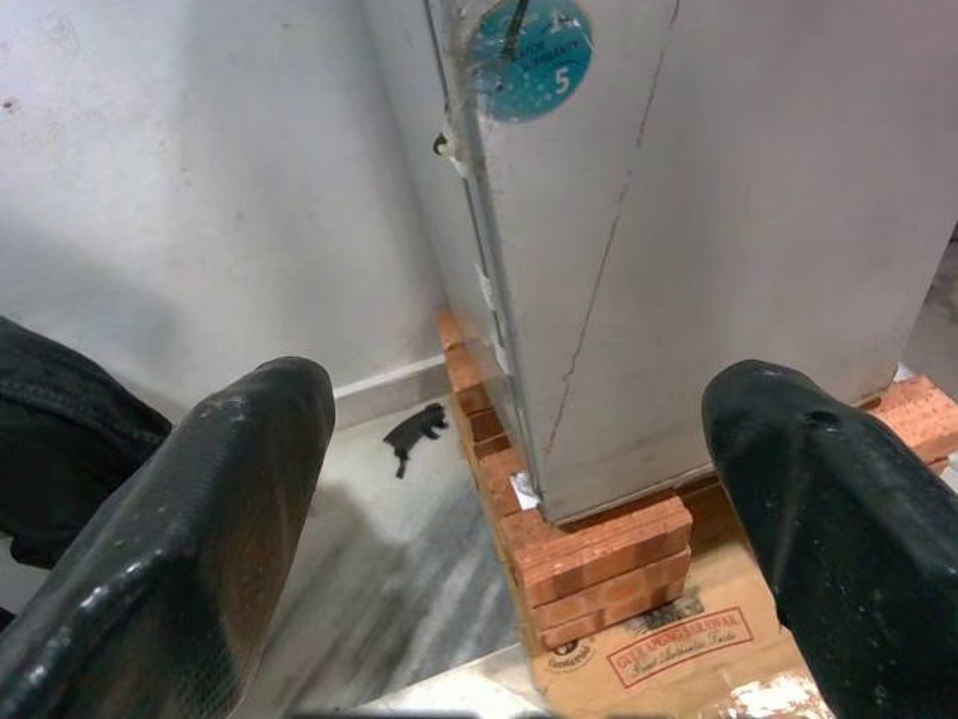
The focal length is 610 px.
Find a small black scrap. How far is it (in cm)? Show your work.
Position in the image: (424, 423)
Endpoints: (395, 454), (441, 405)
Size in pixels = sqrt((441 - 395)**2 + (454 - 405)**2) = 67 px
True size ~ 12.0 cm
Distance from the camera = focal length * true size / size in pixels = 610 * 12.0 / 67 = 109.3 cm
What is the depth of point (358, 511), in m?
0.98
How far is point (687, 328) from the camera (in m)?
0.52
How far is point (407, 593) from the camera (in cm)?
87.8
